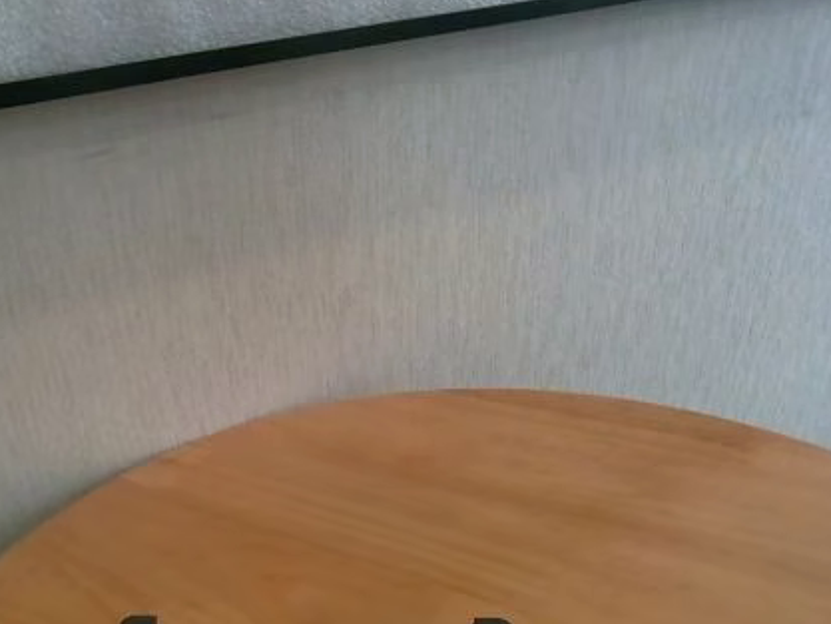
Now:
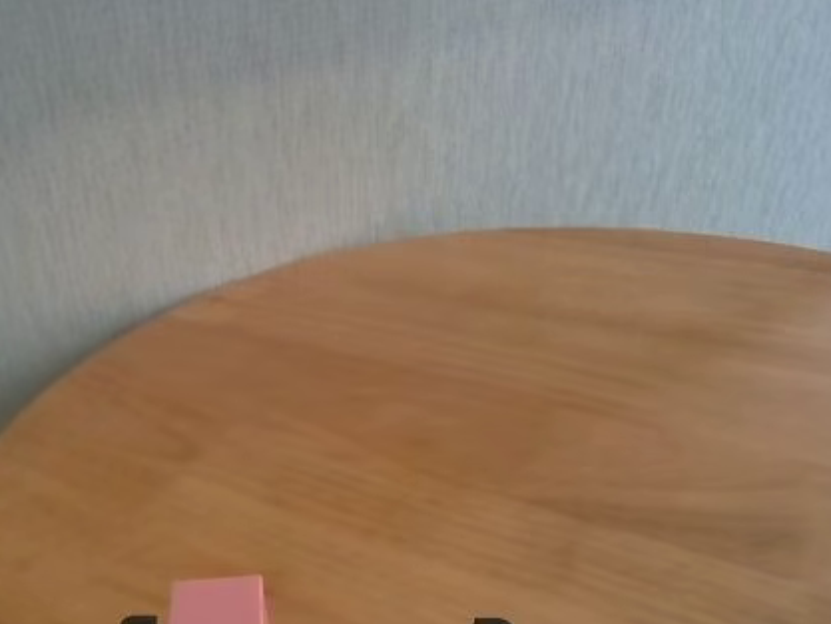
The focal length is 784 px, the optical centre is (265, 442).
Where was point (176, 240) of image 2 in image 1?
[131, 409]
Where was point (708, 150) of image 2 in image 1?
[666, 295]
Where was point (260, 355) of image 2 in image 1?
[196, 525]
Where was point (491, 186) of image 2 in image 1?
[442, 343]
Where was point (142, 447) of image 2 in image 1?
[73, 622]
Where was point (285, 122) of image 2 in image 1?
[232, 303]
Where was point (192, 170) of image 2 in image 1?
[144, 350]
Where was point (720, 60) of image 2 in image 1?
[668, 217]
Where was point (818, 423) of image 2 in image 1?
[694, 620]
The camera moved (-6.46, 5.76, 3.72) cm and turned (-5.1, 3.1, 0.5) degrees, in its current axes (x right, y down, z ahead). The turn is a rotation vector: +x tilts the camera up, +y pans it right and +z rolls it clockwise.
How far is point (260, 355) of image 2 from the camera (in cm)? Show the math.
Match in image 1: (196, 525)
Lens distortion: small
With the camera's turn undone = (196, 525) rotated by (5.1, -3.1, -0.5) degrees = (154, 456)
Shift in x = 154 - 260 = -106 px
Pixels from centre = 154 - 265 = -111 px
Depth = (focal length * move right - pixels from centre * move ahead) / shift = (784 * (-6.46) - (-111) * 3.72) / (-106) = (-5064.64 - (-412.92)) / (-106) = -4651.72 / (-106) = 43.9 cm
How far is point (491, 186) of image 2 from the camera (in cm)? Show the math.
Match in image 1: (442, 343)
Lens distortion: small
With the camera's turn undone = (442, 343) rotated by (5.1, -3.1, -0.5) degrees = (399, 271)
Shift in x = 399 - 491 = -92 px
Pixels from centre = 399 - 265 = 134 px
Depth = (focal length * move right - pixels from centre * move ahead) / shift = (784 * (-6.46) - 134 * 3.72) / (-92) = (-5064.64 - 498.48) / (-92) = -5563.12 / (-92) = 60.5 cm
